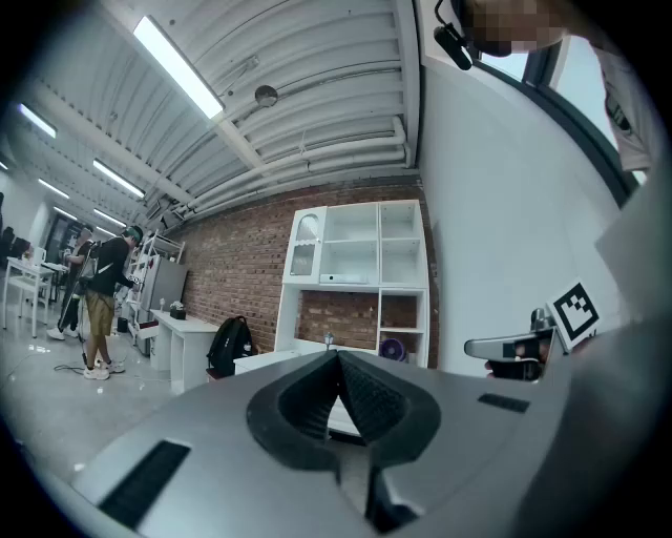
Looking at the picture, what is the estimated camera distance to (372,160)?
1372mm

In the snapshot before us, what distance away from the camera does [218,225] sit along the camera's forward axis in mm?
2311

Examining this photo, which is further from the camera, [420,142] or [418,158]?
[418,158]

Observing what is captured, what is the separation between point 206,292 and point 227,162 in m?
1.955

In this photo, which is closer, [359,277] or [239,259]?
[359,277]

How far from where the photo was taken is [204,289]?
1.986 m

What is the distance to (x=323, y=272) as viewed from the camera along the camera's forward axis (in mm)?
1168

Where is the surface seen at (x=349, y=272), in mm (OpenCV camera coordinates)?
(112, 23, 1300)

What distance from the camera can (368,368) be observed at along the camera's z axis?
0.264ft

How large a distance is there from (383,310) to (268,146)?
233.2 centimetres

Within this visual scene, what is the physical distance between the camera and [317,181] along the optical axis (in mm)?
1793

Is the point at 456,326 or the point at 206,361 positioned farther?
the point at 206,361

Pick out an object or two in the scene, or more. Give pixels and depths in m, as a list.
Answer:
- fan [393, 348]: 0.870 m

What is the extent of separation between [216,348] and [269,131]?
7.925ft

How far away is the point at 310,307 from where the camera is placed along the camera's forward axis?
4.610 ft

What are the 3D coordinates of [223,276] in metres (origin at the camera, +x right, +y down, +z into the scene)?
(-1.522, 0.095, 1.903)

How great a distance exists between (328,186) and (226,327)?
1.864 meters

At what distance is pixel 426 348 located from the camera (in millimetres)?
787
